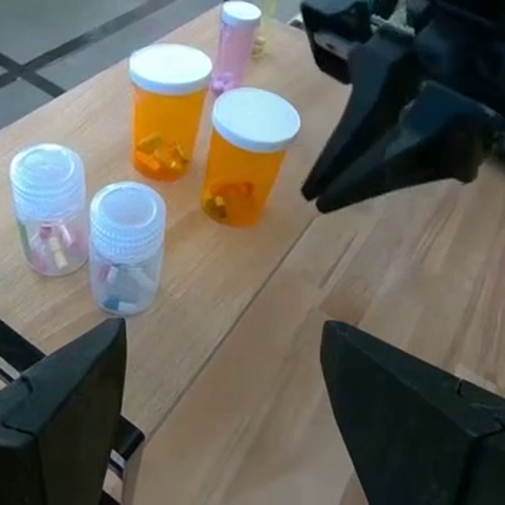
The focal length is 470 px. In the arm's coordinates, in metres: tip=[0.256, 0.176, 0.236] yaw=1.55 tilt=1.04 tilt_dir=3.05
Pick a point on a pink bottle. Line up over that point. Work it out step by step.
Pink bottle: pixel (234, 40)
Spot straight below the gripper: below the image
Error right in the image: about 0.028 m
Error up in the image: about 0.273 m
Image right, in the arm's axes = (cos(yaw), sin(yaw)) = (cos(1.55), sin(1.55)) = (0.021, 1.000)
Image up, in the arm's axes = (-sin(yaw), cos(yaw)) = (-1.000, 0.021)
Move = error right * image right + error up * image up = 0.028 * (0.021, 1.000) + 0.273 * (-1.000, 0.021) = (-0.272, 0.034) m
Target = tip + move = (0.256, 0.176) + (-0.272, 0.034) = (-0.016, 0.210) m
Distance to move = sqrt((-0.272)^2 + 0.034^2) = 0.274 m
Lined up before moving (within 0.02 m)? 0.274 >= 0.02, so no
